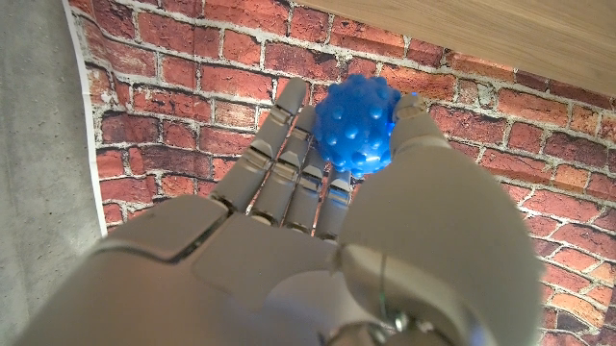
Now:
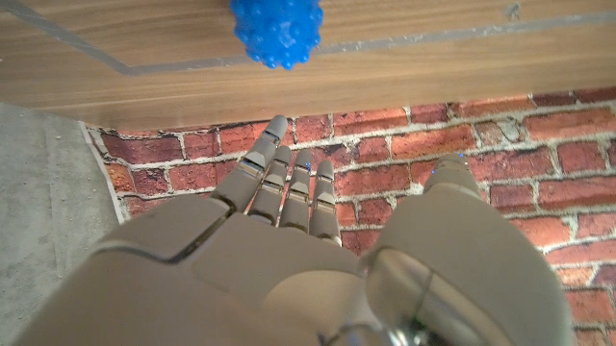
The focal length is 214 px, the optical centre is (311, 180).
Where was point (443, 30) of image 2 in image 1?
out of view
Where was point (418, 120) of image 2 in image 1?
[412, 57]
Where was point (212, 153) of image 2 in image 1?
[193, 12]
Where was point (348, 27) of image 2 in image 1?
out of view
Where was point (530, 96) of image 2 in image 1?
[515, 71]
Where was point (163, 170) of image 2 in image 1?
[131, 10]
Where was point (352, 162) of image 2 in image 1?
[338, 80]
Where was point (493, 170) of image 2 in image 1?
[456, 126]
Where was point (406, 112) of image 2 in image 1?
[405, 45]
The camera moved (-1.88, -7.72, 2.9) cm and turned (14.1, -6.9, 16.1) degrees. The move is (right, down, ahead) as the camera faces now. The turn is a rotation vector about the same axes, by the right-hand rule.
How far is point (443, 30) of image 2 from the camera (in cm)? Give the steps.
In image 1: out of view, so can't triangulate
Estimated depth: about 23.2 cm
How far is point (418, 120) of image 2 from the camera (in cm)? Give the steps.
In image 1: (412, 57)
Lens distortion: small, but non-square pixels can throw off triangulation
Estimated depth: about 51.6 cm
